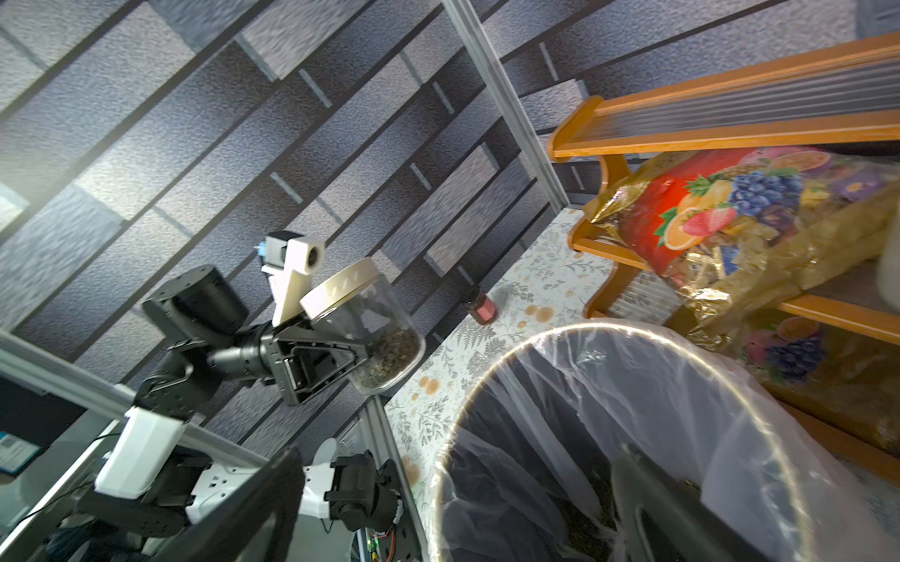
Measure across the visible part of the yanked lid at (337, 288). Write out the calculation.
Physical size ≈ 7.6 cm
Opposite edges: (305, 310), (374, 265)
Size in the image = √((374 - 305)² + (310 - 265)²) = 82 px
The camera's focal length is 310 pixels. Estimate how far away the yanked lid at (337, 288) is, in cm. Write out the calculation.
Depth = focal length · physical size / size in the image = 310 · 7.6 / 82 = 28.7 cm
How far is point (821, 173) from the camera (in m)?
0.288
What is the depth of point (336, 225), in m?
0.692
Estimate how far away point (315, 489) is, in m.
0.499
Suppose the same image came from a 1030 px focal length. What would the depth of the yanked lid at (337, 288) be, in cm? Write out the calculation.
Depth = focal length · physical size / size in the image = 1030 · 7.6 / 82 = 95.5 cm
